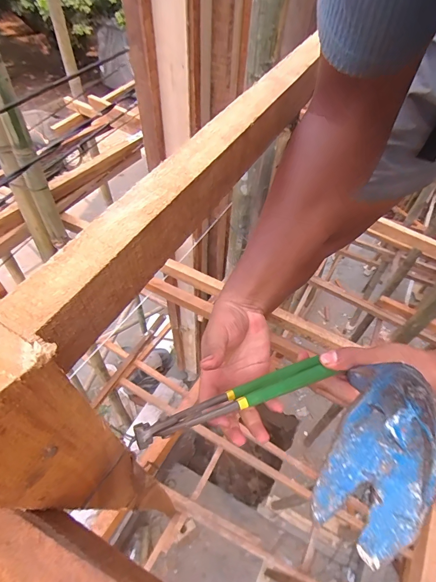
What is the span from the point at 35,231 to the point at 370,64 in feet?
4.108

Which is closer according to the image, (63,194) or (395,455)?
(395,455)

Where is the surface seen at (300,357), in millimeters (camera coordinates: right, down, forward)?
(279, 219, 1121)

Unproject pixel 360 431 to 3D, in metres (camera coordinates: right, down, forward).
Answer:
(0.044, 0.043, 0.102)

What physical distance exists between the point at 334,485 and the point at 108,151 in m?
1.608

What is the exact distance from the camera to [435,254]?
62.20 inches

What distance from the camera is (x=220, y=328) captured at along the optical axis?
37.5 centimetres

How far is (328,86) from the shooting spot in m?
0.328

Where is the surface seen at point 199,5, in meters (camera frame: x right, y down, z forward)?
(-0.046, -0.738, 0.877)

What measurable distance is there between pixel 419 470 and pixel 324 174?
34.3 centimetres

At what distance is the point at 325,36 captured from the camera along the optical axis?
277mm

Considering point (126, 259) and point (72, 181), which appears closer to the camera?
point (126, 259)

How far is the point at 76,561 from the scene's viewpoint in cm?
17.4

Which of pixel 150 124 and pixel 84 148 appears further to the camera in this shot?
pixel 84 148

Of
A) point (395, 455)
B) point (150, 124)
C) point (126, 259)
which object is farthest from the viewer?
point (150, 124)

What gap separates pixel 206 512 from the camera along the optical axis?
2.104 metres

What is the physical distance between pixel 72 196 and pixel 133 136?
1.678 feet

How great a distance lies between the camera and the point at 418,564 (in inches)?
29.79

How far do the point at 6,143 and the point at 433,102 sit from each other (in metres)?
1.076

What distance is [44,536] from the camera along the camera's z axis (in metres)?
0.180

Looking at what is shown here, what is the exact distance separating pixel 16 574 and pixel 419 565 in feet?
3.083

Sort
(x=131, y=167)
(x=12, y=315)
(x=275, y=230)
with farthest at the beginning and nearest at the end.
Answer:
1. (x=131, y=167)
2. (x=275, y=230)
3. (x=12, y=315)

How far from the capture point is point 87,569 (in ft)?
0.564
